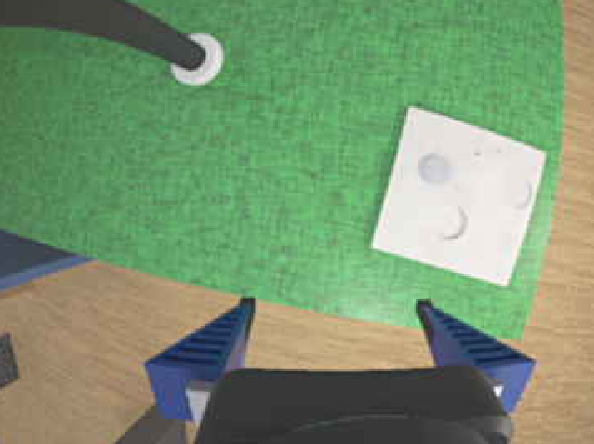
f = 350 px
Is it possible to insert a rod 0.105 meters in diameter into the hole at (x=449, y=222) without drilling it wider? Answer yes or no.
No
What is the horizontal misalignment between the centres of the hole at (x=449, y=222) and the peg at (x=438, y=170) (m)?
0.076 meters
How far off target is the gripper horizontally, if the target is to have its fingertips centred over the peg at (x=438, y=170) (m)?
0.129 meters
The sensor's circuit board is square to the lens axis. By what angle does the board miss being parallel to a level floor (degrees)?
15°
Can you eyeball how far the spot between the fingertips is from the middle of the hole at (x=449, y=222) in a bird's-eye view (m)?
0.123 meters
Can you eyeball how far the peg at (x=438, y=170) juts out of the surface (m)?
0.007 meters
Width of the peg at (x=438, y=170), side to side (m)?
0.041 meters
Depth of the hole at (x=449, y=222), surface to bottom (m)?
0.007 meters
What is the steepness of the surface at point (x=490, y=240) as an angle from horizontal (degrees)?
0°
